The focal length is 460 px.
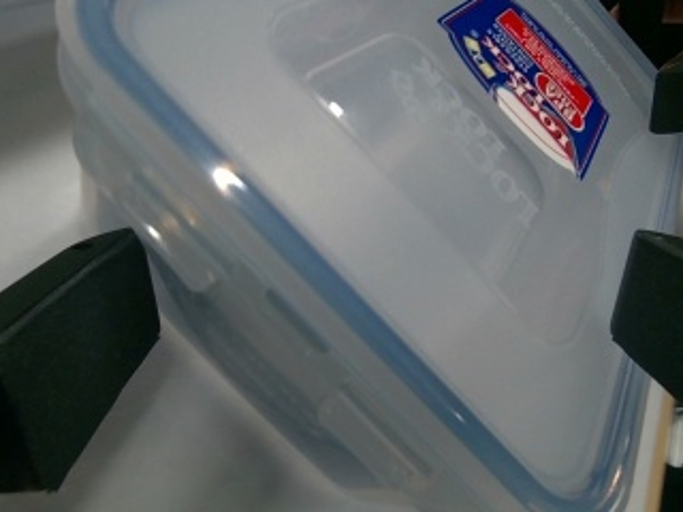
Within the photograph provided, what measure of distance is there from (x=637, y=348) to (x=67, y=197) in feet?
0.443

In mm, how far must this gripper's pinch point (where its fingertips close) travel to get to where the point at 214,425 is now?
57

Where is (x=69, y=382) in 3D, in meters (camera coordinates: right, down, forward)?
(-0.039, 0.018, 0.066)

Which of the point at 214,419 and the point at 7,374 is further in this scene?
the point at 214,419

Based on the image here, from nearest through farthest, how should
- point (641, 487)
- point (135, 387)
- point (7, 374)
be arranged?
point (7, 374) < point (135, 387) < point (641, 487)

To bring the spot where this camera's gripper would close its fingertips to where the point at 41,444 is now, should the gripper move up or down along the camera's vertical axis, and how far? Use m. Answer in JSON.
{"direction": "down", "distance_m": 0.018}

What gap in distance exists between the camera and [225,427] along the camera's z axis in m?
0.116

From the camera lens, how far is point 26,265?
0.358 feet

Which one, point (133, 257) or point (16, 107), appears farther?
point (16, 107)

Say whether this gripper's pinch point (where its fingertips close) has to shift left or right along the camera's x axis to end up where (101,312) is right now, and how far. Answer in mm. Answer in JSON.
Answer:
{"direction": "left", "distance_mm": 51}

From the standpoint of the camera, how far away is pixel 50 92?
0.129 metres

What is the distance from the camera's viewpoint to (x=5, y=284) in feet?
0.345

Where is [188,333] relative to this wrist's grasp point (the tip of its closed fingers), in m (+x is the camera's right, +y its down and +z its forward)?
(-0.050, 0.013, 0.002)

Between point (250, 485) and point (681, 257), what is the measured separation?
10.4 centimetres

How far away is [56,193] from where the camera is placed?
0.119 m

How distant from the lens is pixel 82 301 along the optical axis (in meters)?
0.069

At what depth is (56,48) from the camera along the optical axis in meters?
0.136

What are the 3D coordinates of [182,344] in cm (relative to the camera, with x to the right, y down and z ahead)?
(-4.0, 2.3, 11.8)

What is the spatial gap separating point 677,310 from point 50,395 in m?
0.098

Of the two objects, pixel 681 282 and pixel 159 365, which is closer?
pixel 681 282

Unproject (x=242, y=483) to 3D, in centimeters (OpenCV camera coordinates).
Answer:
(-2.4, 5.5, 11.2)

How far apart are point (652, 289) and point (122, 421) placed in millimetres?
113

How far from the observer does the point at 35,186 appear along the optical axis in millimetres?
117

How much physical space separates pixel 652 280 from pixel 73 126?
5.60 inches

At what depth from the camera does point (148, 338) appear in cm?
8.6

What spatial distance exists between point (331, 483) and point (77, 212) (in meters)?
0.096

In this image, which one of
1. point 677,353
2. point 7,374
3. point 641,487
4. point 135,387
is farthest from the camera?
point 641,487
